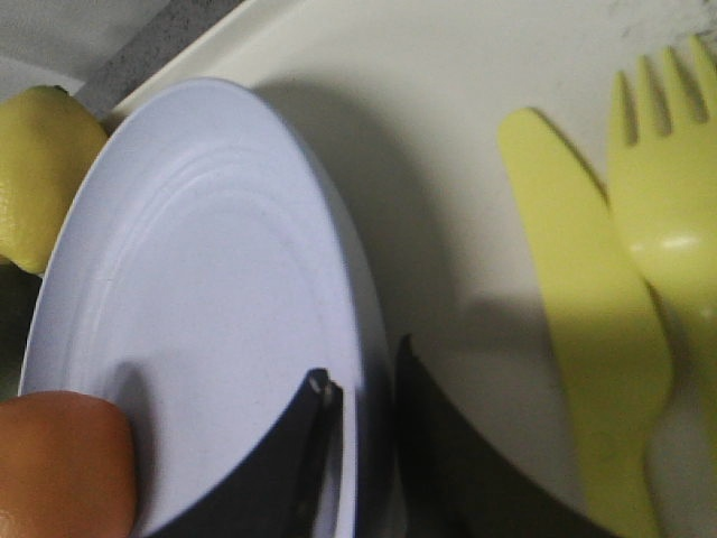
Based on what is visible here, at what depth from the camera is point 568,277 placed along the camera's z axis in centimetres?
11.7

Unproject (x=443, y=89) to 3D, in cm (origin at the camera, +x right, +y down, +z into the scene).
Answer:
(2.4, -4.6, 15.2)

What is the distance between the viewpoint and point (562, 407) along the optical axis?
0.116 m

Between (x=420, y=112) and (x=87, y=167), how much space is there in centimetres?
17.1

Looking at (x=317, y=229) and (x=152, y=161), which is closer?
(x=317, y=229)

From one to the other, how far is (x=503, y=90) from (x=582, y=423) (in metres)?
0.080

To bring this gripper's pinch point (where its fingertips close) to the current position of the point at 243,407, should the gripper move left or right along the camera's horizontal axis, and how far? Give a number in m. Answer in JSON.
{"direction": "left", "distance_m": 0.037}

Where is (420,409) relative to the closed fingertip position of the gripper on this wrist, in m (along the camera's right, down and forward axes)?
(0.008, -0.006, -0.024)

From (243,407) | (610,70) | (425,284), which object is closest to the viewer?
(610,70)

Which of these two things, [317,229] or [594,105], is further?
[317,229]

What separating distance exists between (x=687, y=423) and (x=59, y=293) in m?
0.239

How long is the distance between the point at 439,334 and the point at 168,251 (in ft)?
0.407

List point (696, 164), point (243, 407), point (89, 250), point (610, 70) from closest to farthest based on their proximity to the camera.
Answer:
1. point (696, 164)
2. point (610, 70)
3. point (243, 407)
4. point (89, 250)

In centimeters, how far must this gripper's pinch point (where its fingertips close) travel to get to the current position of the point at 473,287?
4.0

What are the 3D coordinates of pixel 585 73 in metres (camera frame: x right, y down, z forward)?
(0.052, -0.041, 0.124)

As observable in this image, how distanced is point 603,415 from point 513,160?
5.9 cm

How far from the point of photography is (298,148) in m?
0.136

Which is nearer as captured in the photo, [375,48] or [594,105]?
[594,105]

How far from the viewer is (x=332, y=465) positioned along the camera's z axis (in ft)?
0.317

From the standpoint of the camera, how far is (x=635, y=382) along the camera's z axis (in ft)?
0.343

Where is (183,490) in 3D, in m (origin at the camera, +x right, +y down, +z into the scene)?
(-0.057, 0.078, 0.185)

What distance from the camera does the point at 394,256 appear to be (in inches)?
6.01

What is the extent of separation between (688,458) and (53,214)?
0.813ft

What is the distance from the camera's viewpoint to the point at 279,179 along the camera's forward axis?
16.6cm

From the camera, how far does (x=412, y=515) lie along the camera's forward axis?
0.095m

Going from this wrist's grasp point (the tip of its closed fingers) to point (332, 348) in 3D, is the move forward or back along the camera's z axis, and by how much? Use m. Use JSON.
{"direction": "forward", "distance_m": 0.028}

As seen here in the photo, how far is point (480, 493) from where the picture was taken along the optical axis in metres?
0.069
